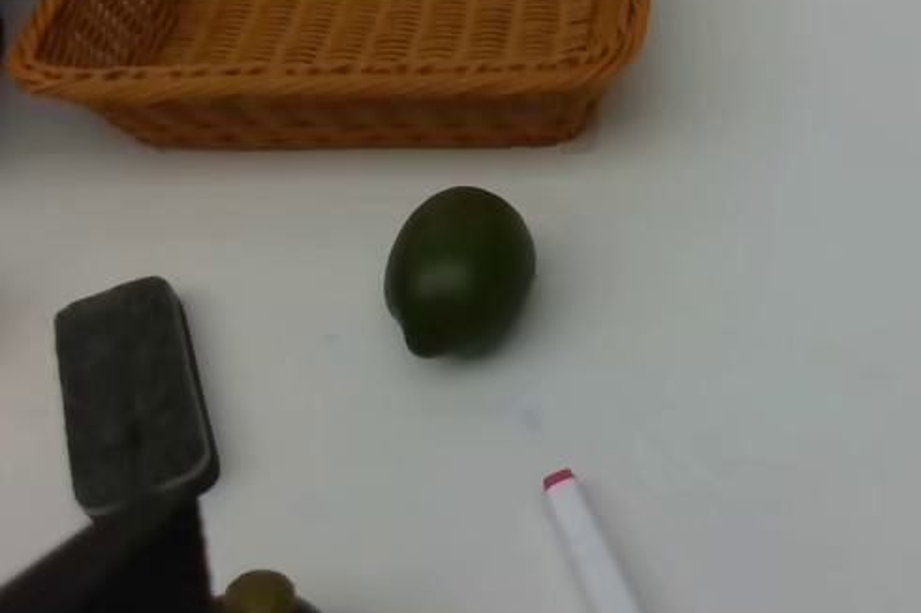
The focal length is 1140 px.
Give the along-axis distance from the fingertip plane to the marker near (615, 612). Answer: 8.0 in
